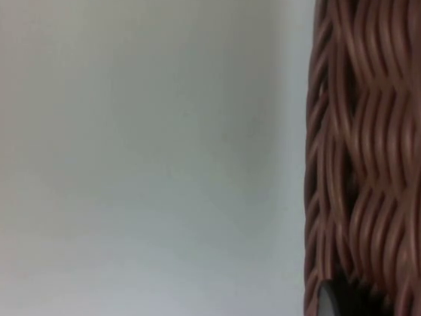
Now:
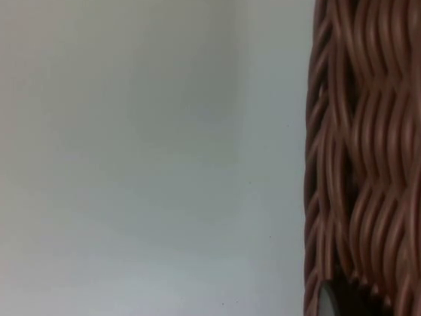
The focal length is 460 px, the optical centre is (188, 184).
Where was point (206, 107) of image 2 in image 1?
[59, 101]
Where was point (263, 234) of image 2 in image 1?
[165, 256]
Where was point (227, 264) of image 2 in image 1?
[118, 302]
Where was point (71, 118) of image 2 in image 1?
out of view
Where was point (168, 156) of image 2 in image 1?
[8, 176]
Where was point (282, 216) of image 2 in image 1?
[188, 229]
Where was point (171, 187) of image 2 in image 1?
[19, 217]
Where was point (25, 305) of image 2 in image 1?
out of view
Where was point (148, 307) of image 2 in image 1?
out of view
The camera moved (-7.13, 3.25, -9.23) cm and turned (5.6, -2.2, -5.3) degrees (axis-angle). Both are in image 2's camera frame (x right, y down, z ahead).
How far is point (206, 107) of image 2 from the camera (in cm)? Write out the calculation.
Match in image 1: (59, 101)
Lens distortion: small
Without the rotation = (59, 101) rotated by (-5.6, 2.2, 5.3) degrees = (85, 137)
Parallax in x = 85 − 206 = -121 px
Pixels from centre = 85 − 188 = -103 px
Depth = (focal length × move right − pixels from centre × move ahead) / parallax = (460 × (-7.13) − (-103) × (-9.23)) / (-121) = (-3279.8 − 950.69) / (-121) = -4230.49 / (-121) = 35.0 cm
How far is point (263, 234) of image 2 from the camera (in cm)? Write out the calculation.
Match in image 1: (165, 256)
Lens distortion: small
Without the rotation = (165, 256) rotated by (-5.6, 2.2, 5.3) degrees = (174, 301)
Parallax in x = 174 − 263 = -89 px
Pixels from centre = 174 − 188 = -14 px
Depth = (focal length × move right − pixels from centre × move ahead) / parallax = (460 × (-7.13) − (-14) × (-9.23)) / (-89) = (-3279.8 − 129.22) / (-89) = -3409.02 / (-89) = 38.3 cm
